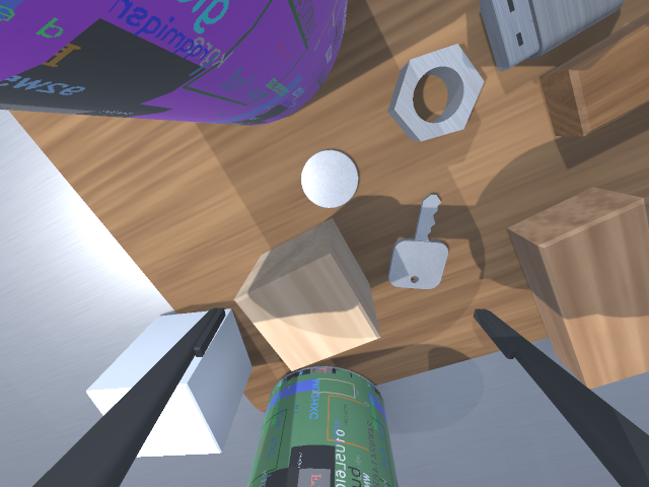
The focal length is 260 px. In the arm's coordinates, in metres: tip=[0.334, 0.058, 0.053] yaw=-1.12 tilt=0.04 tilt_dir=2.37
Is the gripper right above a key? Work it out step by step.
Key: pixel (419, 253)
Where the gripper would land: (347, 280)
Error right in the image ≈ 0.034 m
Error up in the image ≈ 0.017 m
Image right, in the arm's axes = (cos(yaw), sin(yaw)) = (cos(-1.12), sin(-1.12)) = (0.436, -0.900)
Image up, in the arm's axes = (-sin(yaw), cos(yaw)) = (0.900, 0.436)
Move = error right × image right + error up × image up = 0.034 × (0.436, -0.900) + 0.017 × (0.900, 0.436) = (0.030, -0.023) m
New position = tip + move = (0.334, 0.058) + (0.030, -0.023) = (0.364, 0.035) m
Distance to move = √(0.030² + (-0.023)²) = 0.038 m
Lined up (within 0.02 m)? 0.038 ≥ 0.02, so no
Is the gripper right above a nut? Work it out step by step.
Nut: pixel (456, 86)
Where the gripper would land: (347, 280)
Error right in the image ≈ 0.035 m
Error up in the image ≈ 0.084 m
Image right, in the arm's axes = (cos(yaw), sin(yaw)) = (cos(-1.12), sin(-1.12)) = (0.436, -0.900)
Image up, in the arm's axes = (-sin(yaw), cos(yaw)) = (0.900, 0.436)
Move = error right × image right + error up × image up = 0.035 × (0.436, -0.900) + 0.084 × (0.900, 0.436) = (0.091, 0.005) m
New position = tip + move = (0.334, 0.058) + (0.091, 0.005) = (0.425, 0.063) m
Distance to move = √(0.091² + 0.005²) = 0.091 m
Lined up (within 0.02 m)? 0.091 ≥ 0.02, so no
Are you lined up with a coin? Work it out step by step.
Coin: pixel (330, 179)
Where the gripper would land: (347, 280)
Error right in the image ≈ -0.009 m
Error up in the image ≈ 0.051 m
Image right, in the arm's axes = (cos(yaw), sin(yaw)) = (cos(-1.12), sin(-1.12)) = (0.436, -0.900)
Image up, in the arm's axes = (-sin(yaw), cos(yaw)) = (0.900, 0.436)
Move = error right × image right + error up × image up = -0.009 × (0.436, -0.900) + 0.051 × (0.900, 0.436) = (0.042, 0.030) m
New position = tip + move = (0.334, 0.058) + (0.042, 0.030) = (0.376, 0.088) m
Distance to move = √(0.042² + 0.030²) = 0.052 m
Lined up (within 0.02 m)? 0.052 ≥ 0.02, so no
